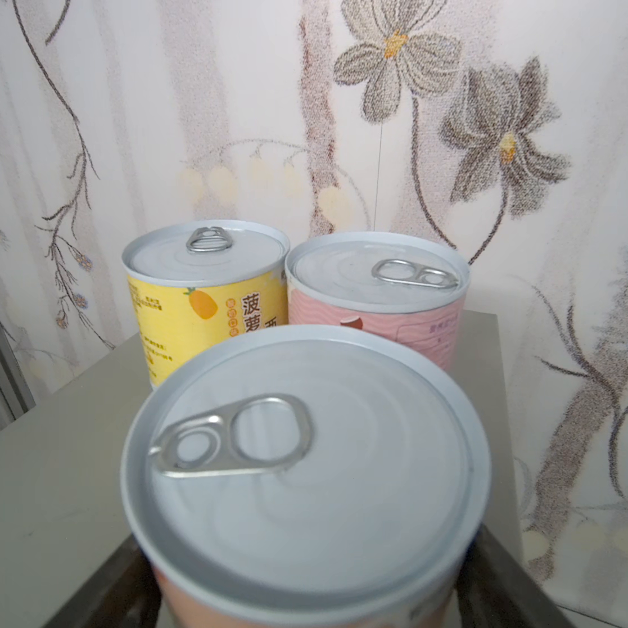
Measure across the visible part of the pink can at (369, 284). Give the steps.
Real size ≈ 7.3 cm
Edges: (286, 261), (460, 311)
Size in the image = √((460 − 286)² + (311 − 261)²) = 181 px
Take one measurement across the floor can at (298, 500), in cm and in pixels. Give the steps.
Real size ≈ 6.4 cm
Edges: (123, 500), (486, 500)
Size in the image = 486 − 123 = 363 px
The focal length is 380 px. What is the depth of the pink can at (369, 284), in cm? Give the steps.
Depth = focal length × real size / size in the image = 380 × 7.3 / 181 = 15.3 cm
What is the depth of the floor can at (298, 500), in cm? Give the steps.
Depth = focal length × real size / size in the image = 380 × 6.4 / 363 = 6.7 cm
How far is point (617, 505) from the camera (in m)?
0.380
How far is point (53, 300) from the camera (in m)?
0.548
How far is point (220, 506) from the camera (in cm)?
6.8
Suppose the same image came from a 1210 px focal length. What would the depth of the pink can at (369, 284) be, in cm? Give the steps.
Depth = focal length × real size / size in the image = 1210 × 7.3 / 181 = 48.8 cm
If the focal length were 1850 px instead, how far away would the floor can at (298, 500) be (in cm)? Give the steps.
Depth = focal length × real size / size in the image = 1850 × 6.4 / 363 = 32.6 cm
